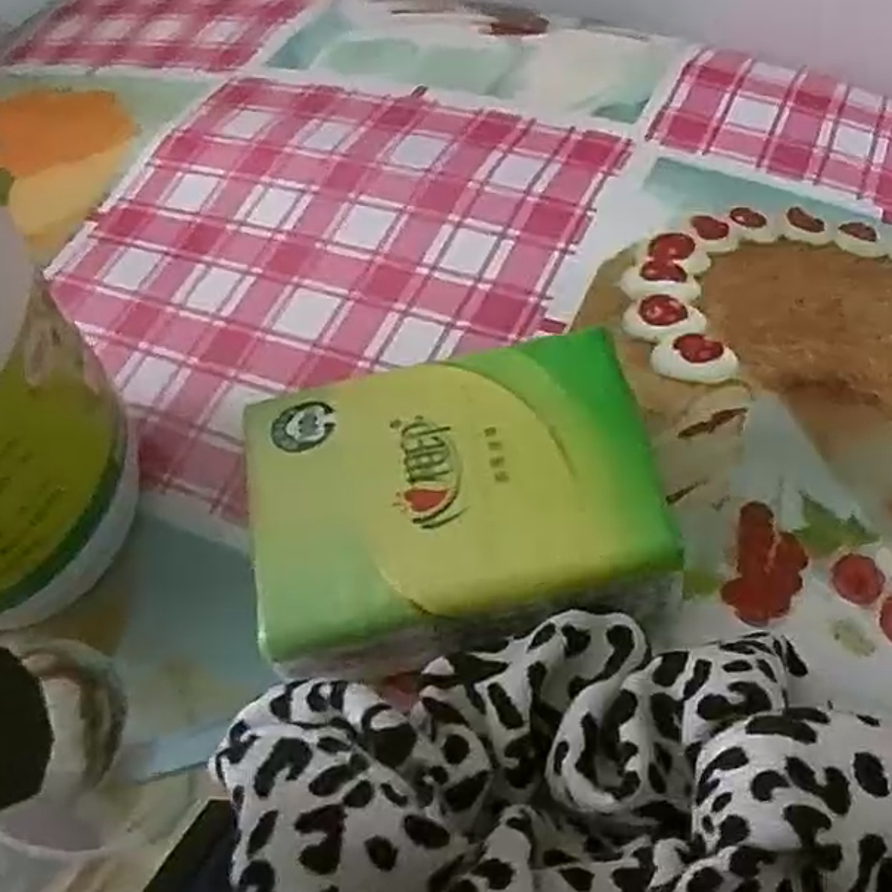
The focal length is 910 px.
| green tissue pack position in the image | 454,496 |
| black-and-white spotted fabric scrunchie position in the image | 586,813 |
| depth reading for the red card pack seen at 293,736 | can't see any red card pack |
